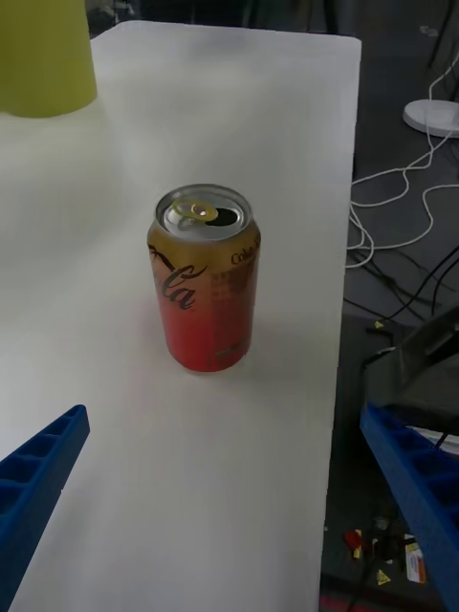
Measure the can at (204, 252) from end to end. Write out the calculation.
Actual span ≈ 13.0 cm
Edge pixels: (204, 185), (204, 372)
Span in the image = 372 − 185 = 187 px
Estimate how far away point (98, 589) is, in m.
0.20
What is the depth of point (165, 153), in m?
0.51
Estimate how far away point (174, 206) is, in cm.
21.0
